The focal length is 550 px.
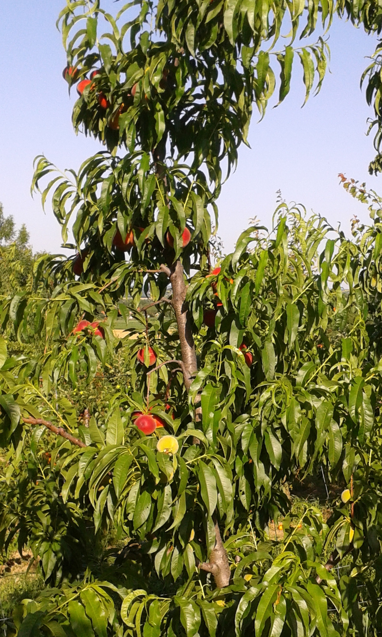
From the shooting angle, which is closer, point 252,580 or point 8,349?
point 252,580

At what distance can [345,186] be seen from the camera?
4.61m

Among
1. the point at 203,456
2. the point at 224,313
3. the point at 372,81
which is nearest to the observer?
the point at 203,456

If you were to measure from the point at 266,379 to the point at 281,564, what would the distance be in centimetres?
45

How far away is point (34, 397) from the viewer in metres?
1.60

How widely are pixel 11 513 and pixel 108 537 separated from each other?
9.80 feet

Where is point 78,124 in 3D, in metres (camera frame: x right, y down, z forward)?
(-0.38, -0.65, 1.85)

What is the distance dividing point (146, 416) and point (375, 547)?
72 cm

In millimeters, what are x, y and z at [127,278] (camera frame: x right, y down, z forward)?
(-200, -128, 1751)

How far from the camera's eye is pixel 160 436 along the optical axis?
148 centimetres

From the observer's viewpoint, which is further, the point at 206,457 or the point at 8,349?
the point at 8,349

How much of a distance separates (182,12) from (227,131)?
1.17 feet

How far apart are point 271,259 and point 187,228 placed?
0.44 m

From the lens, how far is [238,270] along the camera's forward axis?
62.0 inches

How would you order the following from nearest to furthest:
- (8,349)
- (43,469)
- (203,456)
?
(203,456), (43,469), (8,349)

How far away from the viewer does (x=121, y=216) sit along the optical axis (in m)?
1.61

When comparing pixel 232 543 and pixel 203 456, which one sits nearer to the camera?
pixel 203 456

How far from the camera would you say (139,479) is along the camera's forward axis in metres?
1.25

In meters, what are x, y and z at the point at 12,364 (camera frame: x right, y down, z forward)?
(-0.45, 0.12, 1.39)

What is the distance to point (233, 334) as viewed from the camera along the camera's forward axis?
1.47m

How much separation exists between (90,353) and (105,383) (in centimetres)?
449

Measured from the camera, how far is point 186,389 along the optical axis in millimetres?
1896

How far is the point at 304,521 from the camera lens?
2.27 meters
